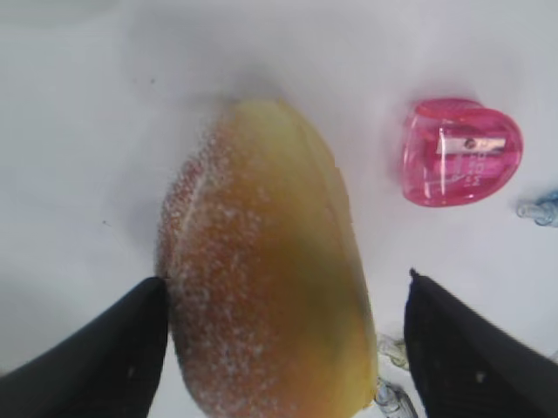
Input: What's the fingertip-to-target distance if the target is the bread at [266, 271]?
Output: Close to 0.026 metres.
